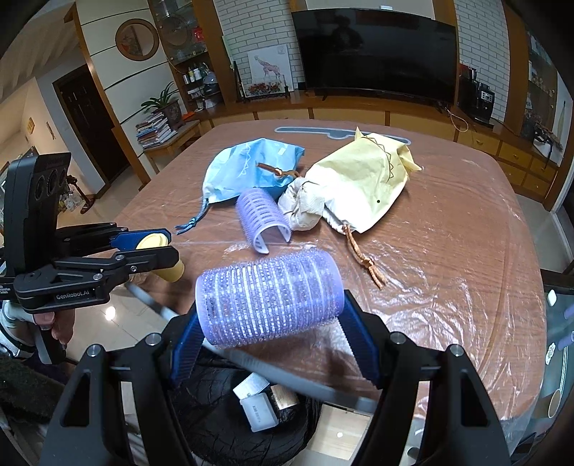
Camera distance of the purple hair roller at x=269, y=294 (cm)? 10.0cm.
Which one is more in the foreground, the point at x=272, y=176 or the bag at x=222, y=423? The point at x=272, y=176.
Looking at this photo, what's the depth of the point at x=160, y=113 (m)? 1.395m.
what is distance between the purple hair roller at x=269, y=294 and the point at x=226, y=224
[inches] 6.8in.
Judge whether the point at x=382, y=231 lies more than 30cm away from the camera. Nope.
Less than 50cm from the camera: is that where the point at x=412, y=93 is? Nope.
